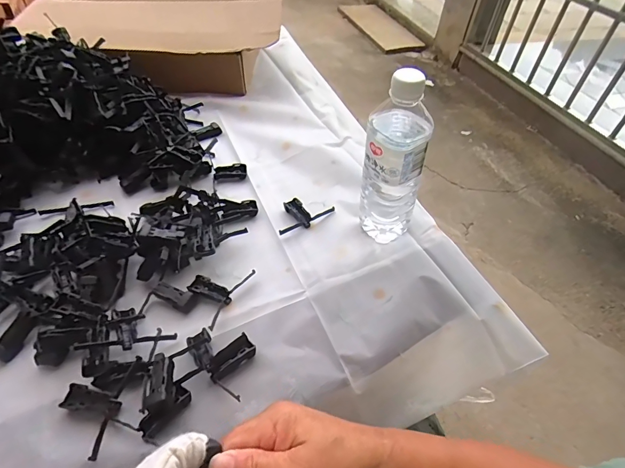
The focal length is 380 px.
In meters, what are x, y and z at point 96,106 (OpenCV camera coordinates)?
(-0.300, -0.179, 0.558)

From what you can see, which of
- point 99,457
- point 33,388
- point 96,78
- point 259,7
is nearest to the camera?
point 99,457

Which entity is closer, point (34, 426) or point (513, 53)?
point (34, 426)

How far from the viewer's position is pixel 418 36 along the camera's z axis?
230.1cm

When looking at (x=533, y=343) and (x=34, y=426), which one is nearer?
(x=34, y=426)

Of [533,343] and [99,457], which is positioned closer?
[99,457]

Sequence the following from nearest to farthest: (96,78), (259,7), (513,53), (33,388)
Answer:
(33,388) < (96,78) < (259,7) < (513,53)

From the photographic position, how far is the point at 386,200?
469mm

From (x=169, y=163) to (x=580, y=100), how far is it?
1.984 m

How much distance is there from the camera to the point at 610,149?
1.353 meters

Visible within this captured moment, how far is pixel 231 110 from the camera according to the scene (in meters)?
0.681

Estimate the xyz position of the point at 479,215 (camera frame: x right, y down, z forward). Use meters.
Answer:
(0.590, -0.065, 1.286)

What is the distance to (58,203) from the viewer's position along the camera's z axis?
528 millimetres

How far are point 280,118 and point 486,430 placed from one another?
31.32 inches

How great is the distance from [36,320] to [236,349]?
20.1 centimetres

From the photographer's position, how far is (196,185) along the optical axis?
0.559m

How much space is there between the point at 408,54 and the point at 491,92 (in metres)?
0.583

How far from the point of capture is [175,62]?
27.23 inches

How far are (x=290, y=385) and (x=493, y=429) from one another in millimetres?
683

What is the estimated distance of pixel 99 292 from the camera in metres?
0.419

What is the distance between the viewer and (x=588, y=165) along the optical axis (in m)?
1.450

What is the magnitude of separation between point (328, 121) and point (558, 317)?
2.887 ft

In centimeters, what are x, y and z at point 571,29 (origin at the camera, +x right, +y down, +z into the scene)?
(112.7, -89.1, 155.1)
